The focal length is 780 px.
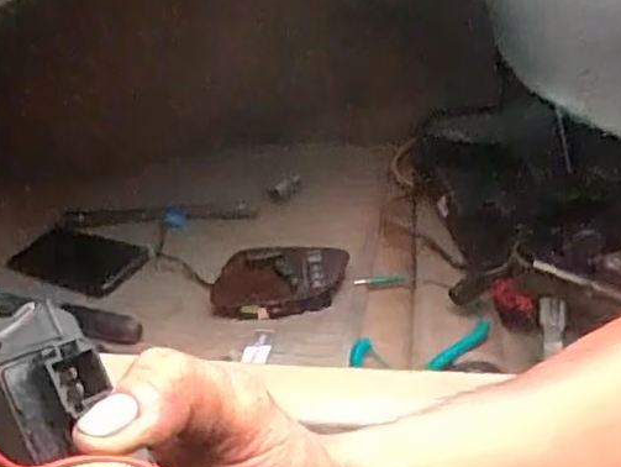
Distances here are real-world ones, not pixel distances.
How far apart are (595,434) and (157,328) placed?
1.736ft

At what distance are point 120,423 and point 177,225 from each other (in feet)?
2.411

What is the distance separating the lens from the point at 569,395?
322mm

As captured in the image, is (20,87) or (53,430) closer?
(53,430)

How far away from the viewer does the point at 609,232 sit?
605mm

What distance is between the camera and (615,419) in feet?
1.026

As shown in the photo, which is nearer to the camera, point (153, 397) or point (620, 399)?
point (153, 397)

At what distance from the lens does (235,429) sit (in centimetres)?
22.9

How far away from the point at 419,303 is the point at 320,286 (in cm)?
10.2

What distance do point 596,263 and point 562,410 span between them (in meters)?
0.321

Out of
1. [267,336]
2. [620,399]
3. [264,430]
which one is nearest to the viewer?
[264,430]

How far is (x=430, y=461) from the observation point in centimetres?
28.4

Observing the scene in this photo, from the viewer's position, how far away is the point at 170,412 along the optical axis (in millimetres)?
212

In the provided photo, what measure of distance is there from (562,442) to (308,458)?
116 millimetres

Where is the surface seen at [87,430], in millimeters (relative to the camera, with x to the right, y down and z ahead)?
(-61, 53, 206)

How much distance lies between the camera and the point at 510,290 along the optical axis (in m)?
0.770

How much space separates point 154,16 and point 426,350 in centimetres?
46.2

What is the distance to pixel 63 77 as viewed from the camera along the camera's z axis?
85.5 centimetres

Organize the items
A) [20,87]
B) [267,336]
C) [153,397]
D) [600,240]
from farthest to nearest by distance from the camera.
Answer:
[20,87]
[267,336]
[600,240]
[153,397]

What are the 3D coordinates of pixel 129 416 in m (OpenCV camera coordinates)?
(-0.050, 0.050, 0.208)

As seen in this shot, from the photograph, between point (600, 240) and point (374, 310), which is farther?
point (374, 310)

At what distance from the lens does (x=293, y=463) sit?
240 mm

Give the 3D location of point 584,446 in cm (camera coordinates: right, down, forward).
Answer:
(10.8, 8.4, 30.7)
